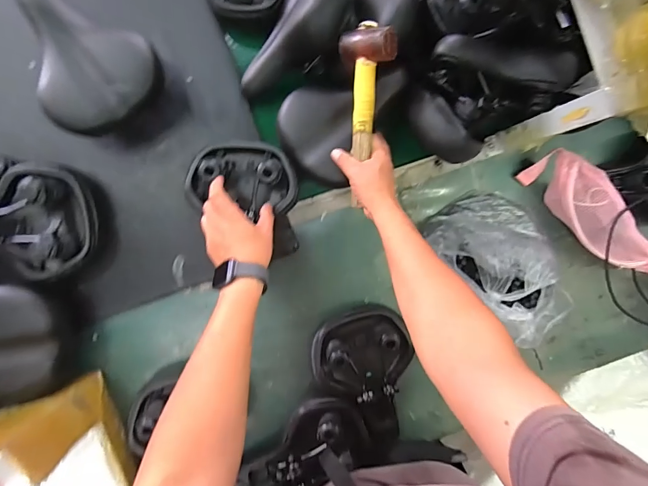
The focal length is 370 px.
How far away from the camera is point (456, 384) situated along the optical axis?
0.380 meters

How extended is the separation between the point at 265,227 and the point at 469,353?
0.330 meters

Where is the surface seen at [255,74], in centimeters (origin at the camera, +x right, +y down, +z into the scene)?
(-12.1, -30.1, 64.3)

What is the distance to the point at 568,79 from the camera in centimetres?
55.7

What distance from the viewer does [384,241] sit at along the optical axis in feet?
1.759

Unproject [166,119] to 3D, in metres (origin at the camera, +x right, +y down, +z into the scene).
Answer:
(-0.287, -0.228, 0.671)

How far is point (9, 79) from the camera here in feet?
2.185

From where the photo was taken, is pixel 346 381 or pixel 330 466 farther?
pixel 346 381

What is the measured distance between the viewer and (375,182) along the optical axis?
1.844 ft

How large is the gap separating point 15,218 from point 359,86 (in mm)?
578

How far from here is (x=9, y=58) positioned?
66.0cm

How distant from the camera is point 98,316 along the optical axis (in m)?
0.675

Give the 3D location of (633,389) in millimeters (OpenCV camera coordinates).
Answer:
(775, 365, 939)

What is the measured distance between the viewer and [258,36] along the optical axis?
27.68 inches

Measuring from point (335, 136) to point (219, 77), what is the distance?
24.7 centimetres

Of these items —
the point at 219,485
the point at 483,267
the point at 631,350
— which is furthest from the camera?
the point at 631,350

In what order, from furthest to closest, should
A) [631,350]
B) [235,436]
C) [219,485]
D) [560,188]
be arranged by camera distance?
[631,350], [560,188], [235,436], [219,485]

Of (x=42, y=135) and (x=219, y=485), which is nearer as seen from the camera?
(x=219, y=485)

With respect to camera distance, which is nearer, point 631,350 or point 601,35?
point 601,35

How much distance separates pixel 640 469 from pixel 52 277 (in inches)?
28.81

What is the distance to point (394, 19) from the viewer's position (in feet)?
1.804

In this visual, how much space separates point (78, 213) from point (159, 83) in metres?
0.252

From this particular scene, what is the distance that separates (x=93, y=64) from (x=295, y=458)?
69.3cm
